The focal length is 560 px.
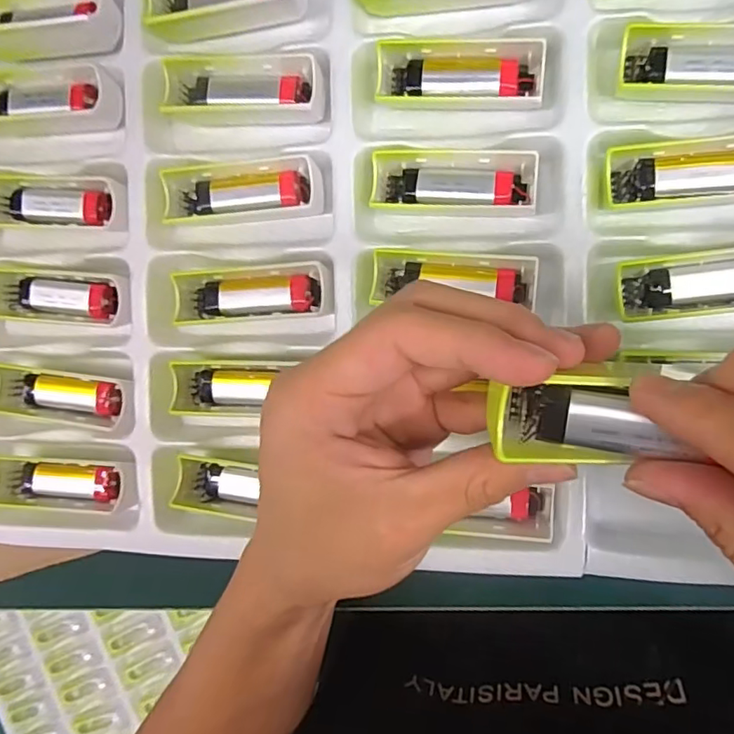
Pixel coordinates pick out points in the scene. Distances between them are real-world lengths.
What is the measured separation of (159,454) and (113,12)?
0.24m

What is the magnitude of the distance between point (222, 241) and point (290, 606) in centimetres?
19.3

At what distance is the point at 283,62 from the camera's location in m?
0.28

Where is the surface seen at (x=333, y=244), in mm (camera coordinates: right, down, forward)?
(-15, -61, 281)

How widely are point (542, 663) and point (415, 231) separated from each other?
25.2 centimetres

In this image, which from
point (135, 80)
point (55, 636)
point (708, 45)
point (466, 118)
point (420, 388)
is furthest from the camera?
point (55, 636)

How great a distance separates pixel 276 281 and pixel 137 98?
0.12m

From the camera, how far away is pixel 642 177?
0.782 feet

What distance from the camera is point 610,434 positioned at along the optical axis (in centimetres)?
14.8

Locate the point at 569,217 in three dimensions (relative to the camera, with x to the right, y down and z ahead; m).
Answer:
(0.095, -0.070, 0.248)

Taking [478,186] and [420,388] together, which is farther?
[478,186]

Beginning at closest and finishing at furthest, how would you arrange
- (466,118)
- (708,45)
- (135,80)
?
(708,45) < (466,118) < (135,80)

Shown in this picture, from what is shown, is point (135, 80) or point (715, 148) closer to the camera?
point (715, 148)

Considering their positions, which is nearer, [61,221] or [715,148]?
[715,148]

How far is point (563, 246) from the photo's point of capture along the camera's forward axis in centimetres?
25.0

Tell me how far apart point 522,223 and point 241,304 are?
15.0 centimetres

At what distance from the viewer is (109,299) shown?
318mm

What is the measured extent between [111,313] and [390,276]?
0.15m

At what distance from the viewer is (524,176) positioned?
0.26 metres

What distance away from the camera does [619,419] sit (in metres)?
0.15

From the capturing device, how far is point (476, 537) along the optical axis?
0.27m

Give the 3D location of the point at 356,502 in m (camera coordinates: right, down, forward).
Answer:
(-0.002, 0.040, 0.170)

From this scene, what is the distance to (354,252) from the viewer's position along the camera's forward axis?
28.0 centimetres
